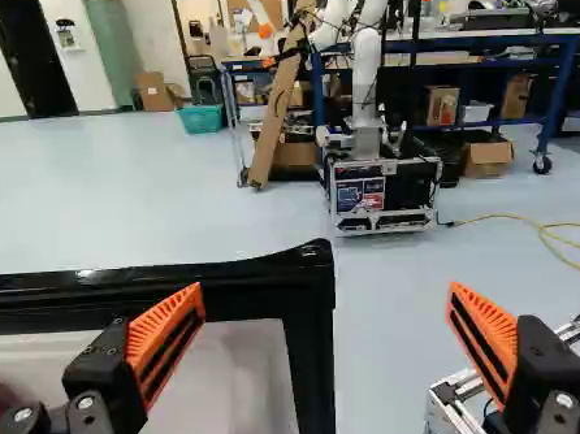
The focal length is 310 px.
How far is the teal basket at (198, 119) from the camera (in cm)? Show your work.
Real size ~ 47.8 cm
Opposite edges: (181, 119), (220, 119)
Size in the image = 220 - 181 = 39 px
Depth = focal length * real size / size in the image = 310 * 47.8 / 39 = 379.9 cm
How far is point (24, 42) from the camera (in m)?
4.934
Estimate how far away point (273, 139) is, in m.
2.217
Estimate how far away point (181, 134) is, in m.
4.028
